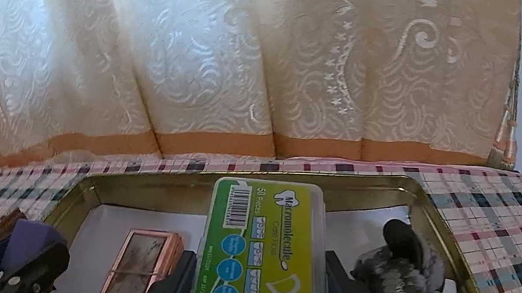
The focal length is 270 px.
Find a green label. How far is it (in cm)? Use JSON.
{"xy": [254, 276], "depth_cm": 9.6}
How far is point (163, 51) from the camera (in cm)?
24.8
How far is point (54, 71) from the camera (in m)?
0.286
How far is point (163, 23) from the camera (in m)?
0.226
